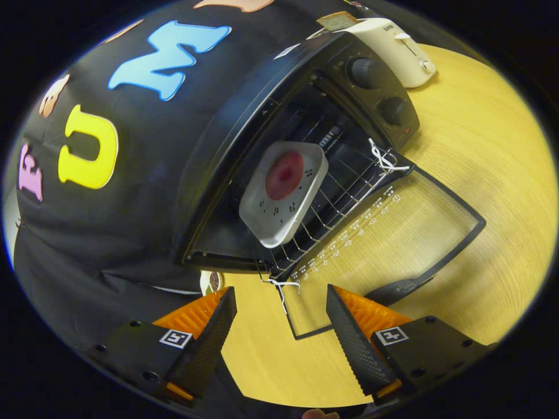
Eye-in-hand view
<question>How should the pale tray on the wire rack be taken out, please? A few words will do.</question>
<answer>Grip its rim and keep it level.</answer>
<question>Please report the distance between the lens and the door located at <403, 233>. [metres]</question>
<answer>0.184</answer>
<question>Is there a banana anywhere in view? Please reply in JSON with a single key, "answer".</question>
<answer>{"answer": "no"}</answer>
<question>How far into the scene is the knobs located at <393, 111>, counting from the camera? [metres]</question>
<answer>0.135</answer>
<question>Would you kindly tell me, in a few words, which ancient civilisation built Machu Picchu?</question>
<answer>The Inca civilisation.</answer>
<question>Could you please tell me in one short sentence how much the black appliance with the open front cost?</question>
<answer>I'm afraid a photo can't show what it cost.</answer>
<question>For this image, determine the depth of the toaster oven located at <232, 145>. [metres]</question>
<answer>0.129</answer>
